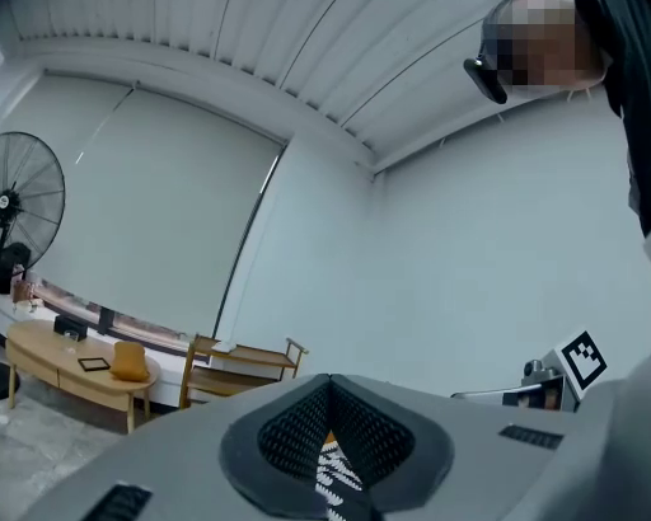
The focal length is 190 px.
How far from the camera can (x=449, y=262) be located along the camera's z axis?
45.39 inches

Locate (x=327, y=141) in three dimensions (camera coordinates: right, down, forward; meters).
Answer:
(0.014, -1.222, 1.832)

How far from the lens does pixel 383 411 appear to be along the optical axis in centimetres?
6.0

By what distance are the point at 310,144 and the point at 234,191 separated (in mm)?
866

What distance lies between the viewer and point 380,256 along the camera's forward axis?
5.540 feet

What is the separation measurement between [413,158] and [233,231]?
72.42 inches

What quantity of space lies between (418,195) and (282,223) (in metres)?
1.191

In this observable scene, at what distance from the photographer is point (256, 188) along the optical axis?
63.03 inches

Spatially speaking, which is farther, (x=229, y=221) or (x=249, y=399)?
(x=229, y=221)

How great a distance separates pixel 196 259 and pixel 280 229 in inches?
26.85

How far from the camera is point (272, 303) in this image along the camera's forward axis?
140.7 cm

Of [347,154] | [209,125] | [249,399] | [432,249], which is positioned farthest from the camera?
[347,154]

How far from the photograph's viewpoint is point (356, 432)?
70mm

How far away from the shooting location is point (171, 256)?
1199 millimetres

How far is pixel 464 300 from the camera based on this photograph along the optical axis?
0.988m

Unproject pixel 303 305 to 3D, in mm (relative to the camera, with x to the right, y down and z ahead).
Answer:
(-183, 366, 1525)

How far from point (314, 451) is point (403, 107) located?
7.019ft

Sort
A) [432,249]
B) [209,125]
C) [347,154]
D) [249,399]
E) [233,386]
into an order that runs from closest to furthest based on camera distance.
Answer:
[249,399] → [233,386] → [432,249] → [209,125] → [347,154]

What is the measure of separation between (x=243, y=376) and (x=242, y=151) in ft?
6.131

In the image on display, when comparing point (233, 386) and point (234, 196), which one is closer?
point (233, 386)

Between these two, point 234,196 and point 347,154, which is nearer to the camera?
point 234,196

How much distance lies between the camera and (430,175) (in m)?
1.522

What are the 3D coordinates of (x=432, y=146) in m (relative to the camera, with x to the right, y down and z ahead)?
(1.018, -1.123, 1.591)
